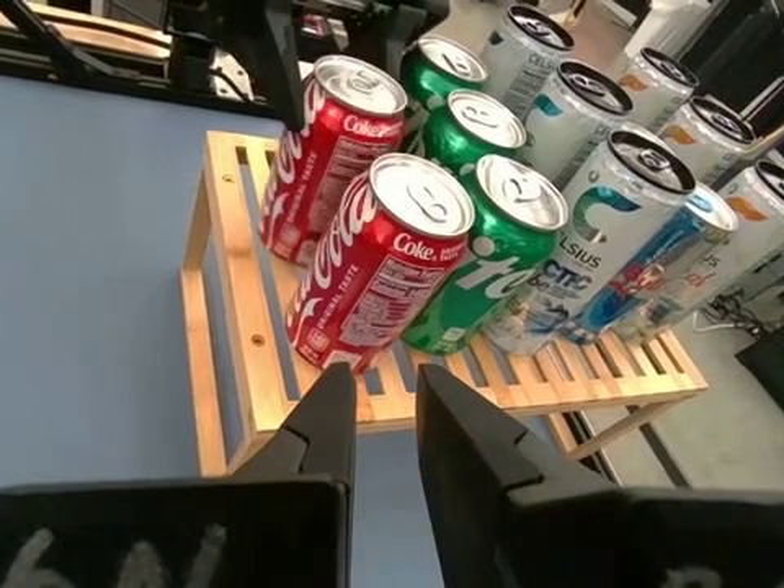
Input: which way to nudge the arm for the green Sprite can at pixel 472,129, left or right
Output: Right
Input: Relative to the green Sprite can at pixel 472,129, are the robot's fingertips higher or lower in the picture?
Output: Lower
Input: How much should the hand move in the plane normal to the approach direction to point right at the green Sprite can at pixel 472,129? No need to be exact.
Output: Right by 6 centimeters; up by 4 centimeters
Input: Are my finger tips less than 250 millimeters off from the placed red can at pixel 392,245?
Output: Yes
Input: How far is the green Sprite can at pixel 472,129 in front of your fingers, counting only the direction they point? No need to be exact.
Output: 23 centimeters
